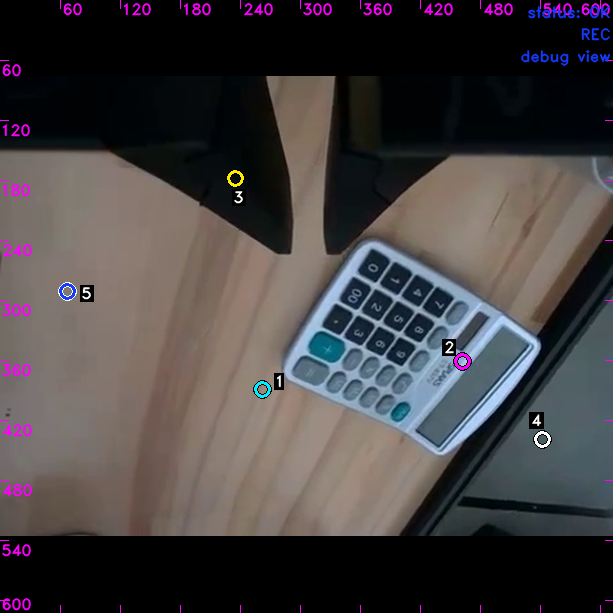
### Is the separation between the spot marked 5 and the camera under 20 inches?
yes

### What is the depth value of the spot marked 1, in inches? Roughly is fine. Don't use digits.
twelve inches

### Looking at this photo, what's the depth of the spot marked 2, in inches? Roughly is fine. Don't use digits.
eleven inches

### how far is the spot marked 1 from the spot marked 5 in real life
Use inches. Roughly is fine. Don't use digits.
six inches

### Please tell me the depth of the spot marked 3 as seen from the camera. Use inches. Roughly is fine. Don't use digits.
three inches

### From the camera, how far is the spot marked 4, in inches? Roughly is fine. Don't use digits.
seventy-two inches

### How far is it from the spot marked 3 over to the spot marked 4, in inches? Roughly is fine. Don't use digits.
eighty-five inches

